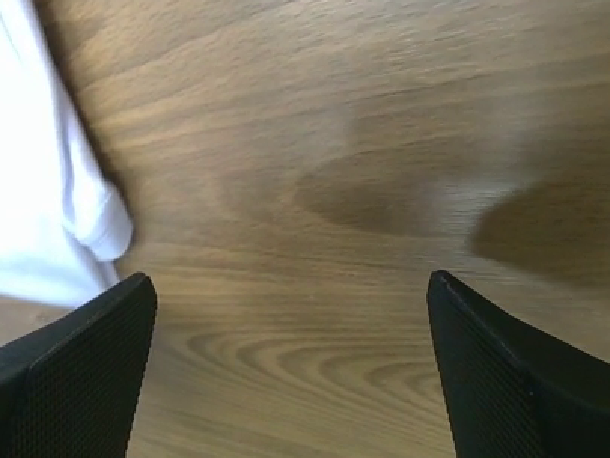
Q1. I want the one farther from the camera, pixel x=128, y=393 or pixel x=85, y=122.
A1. Pixel x=85, y=122.

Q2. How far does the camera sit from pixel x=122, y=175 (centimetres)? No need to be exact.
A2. 23 centimeters or so.

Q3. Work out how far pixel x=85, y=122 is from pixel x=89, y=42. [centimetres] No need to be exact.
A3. It's about 3 centimeters.

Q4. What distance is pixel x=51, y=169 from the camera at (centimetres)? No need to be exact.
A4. Roughly 22 centimeters from the viewpoint.

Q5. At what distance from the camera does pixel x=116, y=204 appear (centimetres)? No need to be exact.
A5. That's 23 centimeters.

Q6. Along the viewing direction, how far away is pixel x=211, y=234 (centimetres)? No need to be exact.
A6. Looks like 21 centimeters.

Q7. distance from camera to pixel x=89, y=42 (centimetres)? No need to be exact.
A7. Depth: 20 centimeters.

